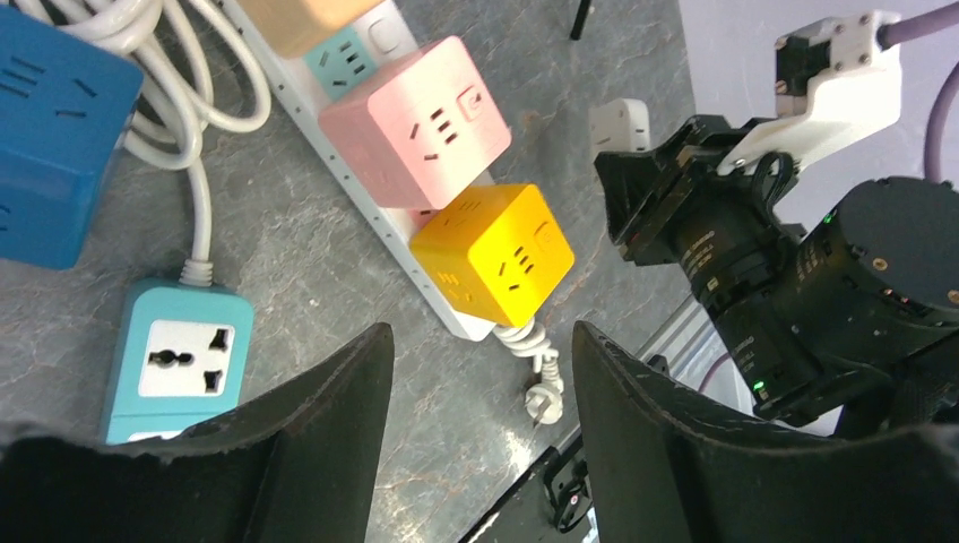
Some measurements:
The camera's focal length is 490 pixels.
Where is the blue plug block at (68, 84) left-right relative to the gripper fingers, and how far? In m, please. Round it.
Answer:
0.13m left.
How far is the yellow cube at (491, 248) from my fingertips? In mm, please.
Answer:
104mm.
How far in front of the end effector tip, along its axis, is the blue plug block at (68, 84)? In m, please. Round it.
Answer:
0.07m.
